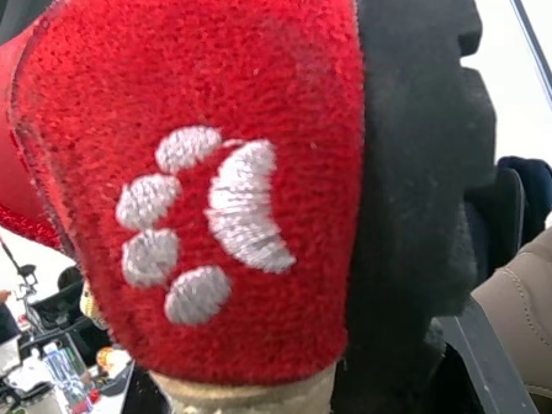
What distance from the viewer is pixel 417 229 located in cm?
6.0

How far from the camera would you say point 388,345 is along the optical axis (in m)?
0.069

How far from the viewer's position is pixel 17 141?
60 millimetres

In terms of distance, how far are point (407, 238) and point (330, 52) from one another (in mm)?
25

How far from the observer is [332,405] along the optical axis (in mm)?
74

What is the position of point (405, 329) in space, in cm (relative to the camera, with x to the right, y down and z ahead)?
(1.8, 1.7, 6.7)

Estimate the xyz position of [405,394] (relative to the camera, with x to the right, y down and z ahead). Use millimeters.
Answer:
(19, 28, 71)

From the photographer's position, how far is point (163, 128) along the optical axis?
5.7 cm

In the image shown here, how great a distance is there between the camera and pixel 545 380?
0.167 meters

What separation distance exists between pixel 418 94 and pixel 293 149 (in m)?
0.017

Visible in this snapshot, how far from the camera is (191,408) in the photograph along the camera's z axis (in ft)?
0.213

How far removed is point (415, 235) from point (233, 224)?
23 millimetres

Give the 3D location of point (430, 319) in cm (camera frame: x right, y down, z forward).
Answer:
(2.1, 1.5, 6.6)

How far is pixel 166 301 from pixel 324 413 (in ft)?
0.098

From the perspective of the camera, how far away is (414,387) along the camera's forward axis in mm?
71

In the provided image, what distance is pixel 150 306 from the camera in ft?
0.193
